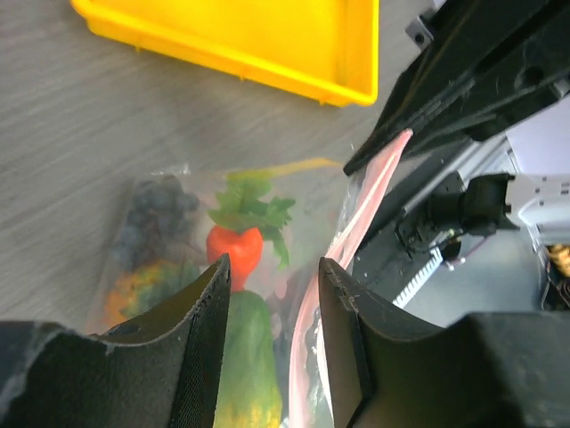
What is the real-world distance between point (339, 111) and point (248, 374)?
1.404ft

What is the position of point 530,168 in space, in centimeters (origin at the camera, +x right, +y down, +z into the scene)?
(54.2, -10.6, 76.7)

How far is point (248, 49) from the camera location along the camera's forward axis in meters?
0.460

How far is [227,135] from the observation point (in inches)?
17.33

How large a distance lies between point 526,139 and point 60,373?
2.974 ft

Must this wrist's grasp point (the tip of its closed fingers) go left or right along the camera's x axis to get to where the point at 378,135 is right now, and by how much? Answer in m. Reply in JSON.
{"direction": "right", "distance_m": 0.046}

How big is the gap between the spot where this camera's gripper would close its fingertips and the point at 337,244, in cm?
2.6

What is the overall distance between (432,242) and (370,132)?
218 mm

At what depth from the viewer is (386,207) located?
578 mm

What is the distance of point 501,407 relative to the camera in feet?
0.106

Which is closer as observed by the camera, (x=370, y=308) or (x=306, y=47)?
(x=370, y=308)

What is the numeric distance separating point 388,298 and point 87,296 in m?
0.422

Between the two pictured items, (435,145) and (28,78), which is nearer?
(435,145)

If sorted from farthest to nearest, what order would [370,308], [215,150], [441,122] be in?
[215,150]
[441,122]
[370,308]

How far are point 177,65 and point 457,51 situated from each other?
0.356 meters

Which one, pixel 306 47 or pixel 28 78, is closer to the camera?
pixel 28 78

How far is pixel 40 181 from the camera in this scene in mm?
340

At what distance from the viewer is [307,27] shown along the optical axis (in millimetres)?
511

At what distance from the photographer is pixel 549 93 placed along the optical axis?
0.511 ft

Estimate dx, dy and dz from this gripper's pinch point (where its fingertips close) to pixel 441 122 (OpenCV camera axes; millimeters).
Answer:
(71, -59, 2)

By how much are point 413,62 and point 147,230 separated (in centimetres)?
29.9

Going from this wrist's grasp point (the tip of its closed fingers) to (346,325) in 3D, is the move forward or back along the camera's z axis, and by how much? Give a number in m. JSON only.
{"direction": "back", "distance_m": 0.068}

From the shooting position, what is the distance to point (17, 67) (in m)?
0.336

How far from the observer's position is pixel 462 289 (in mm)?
655

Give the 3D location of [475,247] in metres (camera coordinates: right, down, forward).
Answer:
(0.369, 0.061, 0.677)

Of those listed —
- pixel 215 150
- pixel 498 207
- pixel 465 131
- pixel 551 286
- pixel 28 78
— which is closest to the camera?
pixel 465 131

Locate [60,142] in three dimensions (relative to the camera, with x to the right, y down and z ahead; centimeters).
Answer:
(-22.8, -7.5, 35.0)
